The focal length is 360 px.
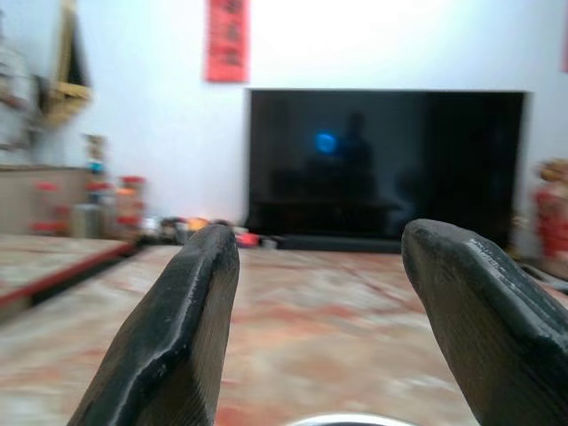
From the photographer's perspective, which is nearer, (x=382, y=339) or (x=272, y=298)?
(x=382, y=339)

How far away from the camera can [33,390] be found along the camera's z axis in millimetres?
353

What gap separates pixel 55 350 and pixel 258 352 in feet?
0.80

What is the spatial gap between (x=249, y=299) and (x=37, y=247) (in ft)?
2.16

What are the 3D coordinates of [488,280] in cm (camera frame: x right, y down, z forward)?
(3.8, 1.3, 6.6)

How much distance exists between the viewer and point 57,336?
46.0cm

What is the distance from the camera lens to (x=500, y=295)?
0.205 ft

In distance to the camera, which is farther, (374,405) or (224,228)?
(374,405)

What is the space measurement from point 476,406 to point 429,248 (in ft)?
0.11

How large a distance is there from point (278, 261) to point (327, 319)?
1.166 ft

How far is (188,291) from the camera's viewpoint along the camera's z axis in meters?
0.07

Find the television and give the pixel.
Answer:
(382,165)

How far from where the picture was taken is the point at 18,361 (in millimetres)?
403

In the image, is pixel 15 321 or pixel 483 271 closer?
pixel 483 271

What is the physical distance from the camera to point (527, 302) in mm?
60

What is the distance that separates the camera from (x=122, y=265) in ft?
2.66

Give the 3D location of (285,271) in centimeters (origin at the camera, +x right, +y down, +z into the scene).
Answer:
(0.6, 13.7, 80.0)

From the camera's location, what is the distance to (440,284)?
81mm
